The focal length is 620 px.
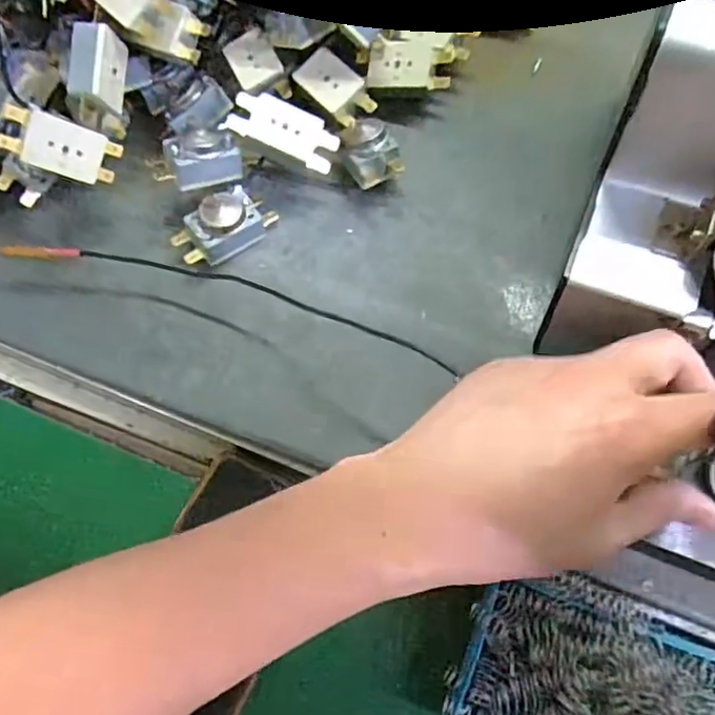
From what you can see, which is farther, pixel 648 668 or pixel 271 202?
pixel 271 202

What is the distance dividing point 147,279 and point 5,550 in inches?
6.96

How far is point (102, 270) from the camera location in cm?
36.6

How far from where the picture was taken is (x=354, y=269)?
0.353m

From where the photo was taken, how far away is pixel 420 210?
36.4 cm

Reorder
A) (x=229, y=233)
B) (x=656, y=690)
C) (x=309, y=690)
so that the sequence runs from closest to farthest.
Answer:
(x=656, y=690)
(x=309, y=690)
(x=229, y=233)

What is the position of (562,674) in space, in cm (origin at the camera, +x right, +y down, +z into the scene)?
(8.8, 13.7, 26.8)

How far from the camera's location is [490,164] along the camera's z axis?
37.2 cm

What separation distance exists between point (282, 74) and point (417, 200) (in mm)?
113

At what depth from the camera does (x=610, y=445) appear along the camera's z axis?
0.198 metres

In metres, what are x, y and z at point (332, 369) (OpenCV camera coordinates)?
(-0.013, 0.006, 0.324)

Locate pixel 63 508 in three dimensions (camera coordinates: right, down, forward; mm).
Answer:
(-172, 88, 362)

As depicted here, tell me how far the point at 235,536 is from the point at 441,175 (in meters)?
0.247

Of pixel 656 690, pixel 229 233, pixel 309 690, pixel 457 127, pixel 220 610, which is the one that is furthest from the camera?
pixel 457 127

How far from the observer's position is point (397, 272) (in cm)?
35.0

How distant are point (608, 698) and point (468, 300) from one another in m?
0.197

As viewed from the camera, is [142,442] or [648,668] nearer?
[648,668]

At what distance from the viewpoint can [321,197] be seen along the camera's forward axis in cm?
37.2

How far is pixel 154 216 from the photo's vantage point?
38.2 centimetres

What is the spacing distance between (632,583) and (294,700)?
0.171 metres

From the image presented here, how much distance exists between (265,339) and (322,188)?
0.336 feet

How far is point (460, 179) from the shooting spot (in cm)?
37.0

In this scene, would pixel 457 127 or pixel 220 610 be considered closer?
pixel 220 610
